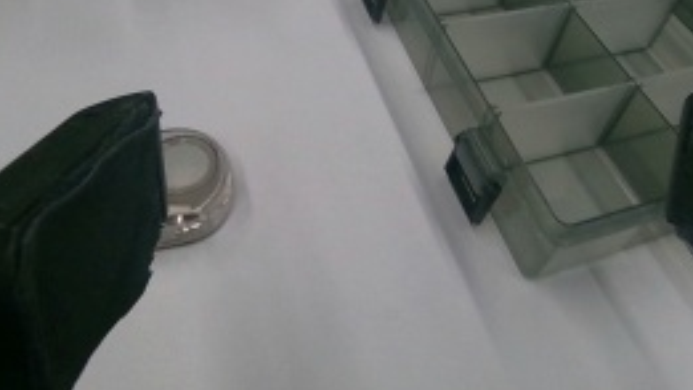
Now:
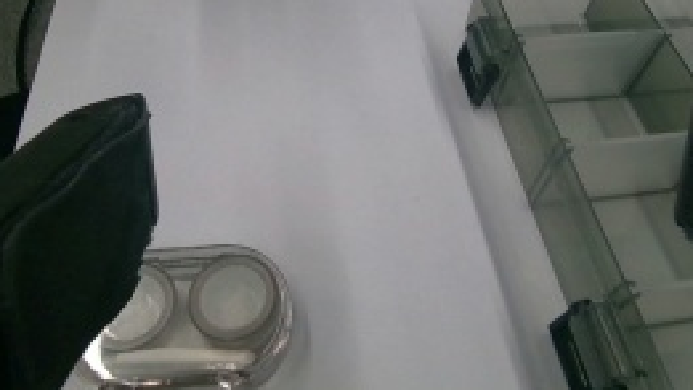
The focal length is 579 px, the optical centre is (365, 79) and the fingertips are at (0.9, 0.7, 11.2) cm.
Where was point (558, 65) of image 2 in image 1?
out of view
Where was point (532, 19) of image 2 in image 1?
out of view
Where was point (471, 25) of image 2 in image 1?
out of view
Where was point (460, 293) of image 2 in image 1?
[372, 155]
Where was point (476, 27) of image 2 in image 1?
out of view
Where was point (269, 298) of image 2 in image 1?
[211, 165]
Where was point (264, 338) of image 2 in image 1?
[207, 191]
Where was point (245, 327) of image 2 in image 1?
[192, 185]
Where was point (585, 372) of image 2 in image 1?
[469, 184]
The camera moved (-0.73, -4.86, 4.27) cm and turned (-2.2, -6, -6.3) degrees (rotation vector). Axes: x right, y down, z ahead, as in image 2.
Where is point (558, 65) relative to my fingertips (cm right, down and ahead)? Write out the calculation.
Match in image 1: out of view, so can't triangulate
Estimated depth ≈ 23.4 cm
Right of the camera = (x − centre x) × depth / focal length = (558 − 365) × 23.4 / 579 = 7.8 cm
Down from the camera = (y − centre y) × depth / focal length = (65 − 79) × 23.4 / 579 = -0.6 cm
From the fingertips = (right, down, depth) − fingertips = (7.8, -0.6, 23.4) − (0.9, 0.7, 11.2) = (6.9, -1.3, 12.2) cm
If I closed now, would that point be between the fingertips? no
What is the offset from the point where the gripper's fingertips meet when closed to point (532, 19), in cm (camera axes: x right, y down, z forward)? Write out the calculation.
Match in image 1: out of view, so can't triangulate
Estimated depth ≈ 27.6 cm
Right of the camera = (x − centre x) × depth / focal length = (532 − 365) × 27.6 / 579 = 8.0 cm
Down from the camera = (y − centre y) × depth / focal length = (19 − 79) × 27.6 / 579 = -2.9 cm
From the fingertips = (right, down, depth) − fingertips = (8.0, -2.9, 27.6) − (0.9, 0.7, 11.2) = (7.1, -3.6, 16.4) cm
If I closed now, would that point be between the fingertips? no
